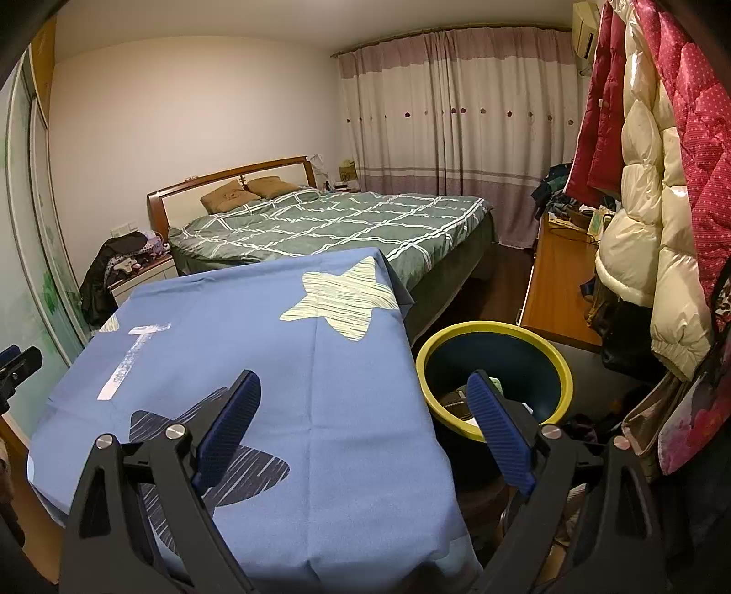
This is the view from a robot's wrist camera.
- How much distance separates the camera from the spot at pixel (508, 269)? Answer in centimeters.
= 231.3
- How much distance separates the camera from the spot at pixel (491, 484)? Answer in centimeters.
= 39.2
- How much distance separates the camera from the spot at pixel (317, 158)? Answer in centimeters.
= 314.8
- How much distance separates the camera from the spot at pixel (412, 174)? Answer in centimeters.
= 303.3
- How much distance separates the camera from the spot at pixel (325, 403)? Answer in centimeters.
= 27.4
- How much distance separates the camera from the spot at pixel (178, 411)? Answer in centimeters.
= 26.2
